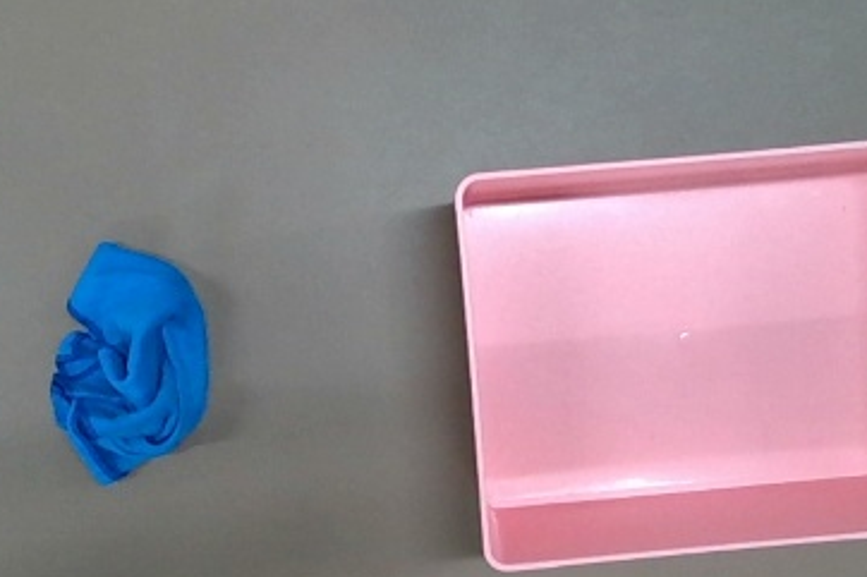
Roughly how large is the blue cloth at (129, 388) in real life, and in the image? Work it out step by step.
True span ≈ 15.4 cm
Edge pixels: (110, 483), (156, 260)
Span in the image = √((156 - 110)² + (483 - 260)²) = 228 px
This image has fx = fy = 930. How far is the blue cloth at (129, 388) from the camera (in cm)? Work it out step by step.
Depth = focal length × true span / span in the image = 930 × 15.4 / 228 = 62.8 cm
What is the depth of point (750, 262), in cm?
63.4
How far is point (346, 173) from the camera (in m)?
0.629
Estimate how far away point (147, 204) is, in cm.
63.4
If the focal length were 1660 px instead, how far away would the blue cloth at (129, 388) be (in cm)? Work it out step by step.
Depth = focal length × true span / span in the image = 1660 × 15.4 / 228 = 112.1 cm
